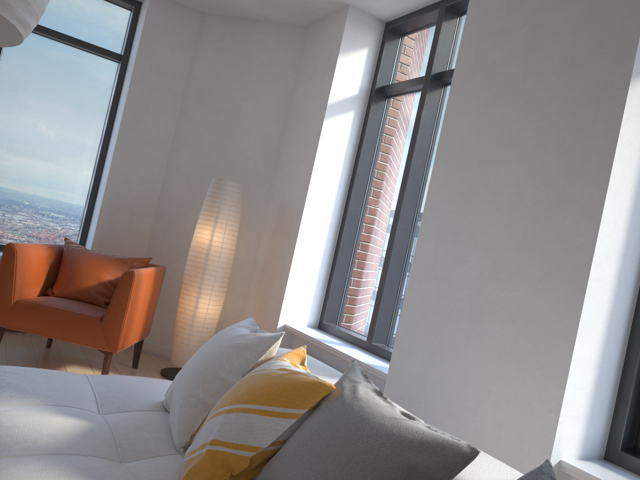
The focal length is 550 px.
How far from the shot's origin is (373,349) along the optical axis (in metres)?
3.59

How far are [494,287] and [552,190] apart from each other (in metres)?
0.48

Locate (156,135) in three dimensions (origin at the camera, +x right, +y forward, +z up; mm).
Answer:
(-1412, 4790, 899)

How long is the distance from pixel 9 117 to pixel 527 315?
4.39 metres

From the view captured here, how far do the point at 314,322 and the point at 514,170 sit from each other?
215 cm

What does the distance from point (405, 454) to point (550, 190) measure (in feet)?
4.78

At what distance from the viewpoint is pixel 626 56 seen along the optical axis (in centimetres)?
212

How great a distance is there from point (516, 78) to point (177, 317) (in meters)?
2.89

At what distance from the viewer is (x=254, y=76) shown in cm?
472

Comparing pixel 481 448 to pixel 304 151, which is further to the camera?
pixel 304 151

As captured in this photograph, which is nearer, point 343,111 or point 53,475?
point 53,475

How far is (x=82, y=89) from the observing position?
4888mm

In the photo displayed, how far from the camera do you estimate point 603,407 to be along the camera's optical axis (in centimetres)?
219

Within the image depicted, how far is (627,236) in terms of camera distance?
7.10ft

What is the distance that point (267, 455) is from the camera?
4.95ft

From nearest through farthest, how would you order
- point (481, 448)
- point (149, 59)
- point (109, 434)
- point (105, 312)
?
point (109, 434)
point (481, 448)
point (105, 312)
point (149, 59)

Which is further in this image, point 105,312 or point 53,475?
point 105,312

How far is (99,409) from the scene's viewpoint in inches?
82.1

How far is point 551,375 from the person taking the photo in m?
2.11

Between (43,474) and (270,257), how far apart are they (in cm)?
295

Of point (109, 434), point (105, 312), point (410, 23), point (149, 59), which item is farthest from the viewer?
point (149, 59)

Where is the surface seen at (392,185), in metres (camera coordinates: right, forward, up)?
(0.52, 3.98, 0.39)

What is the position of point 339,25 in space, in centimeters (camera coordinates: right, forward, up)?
(15, 416, 160)
